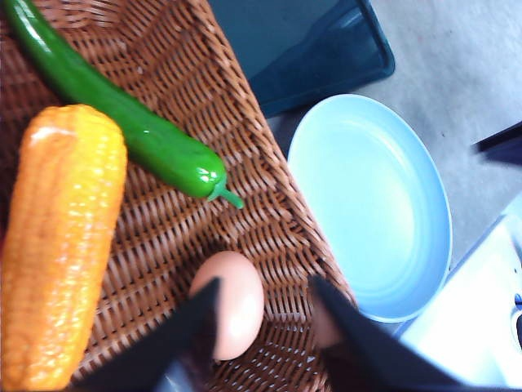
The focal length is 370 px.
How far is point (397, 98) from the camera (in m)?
0.426
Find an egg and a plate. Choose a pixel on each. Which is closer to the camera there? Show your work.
Egg: at (241, 298), depth ≈ 20.6 cm
Plate: at (367, 175), depth ≈ 36.5 cm
Depths: 20.6 < 36.5
Closer: egg
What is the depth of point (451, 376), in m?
0.071
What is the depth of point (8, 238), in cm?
16.2
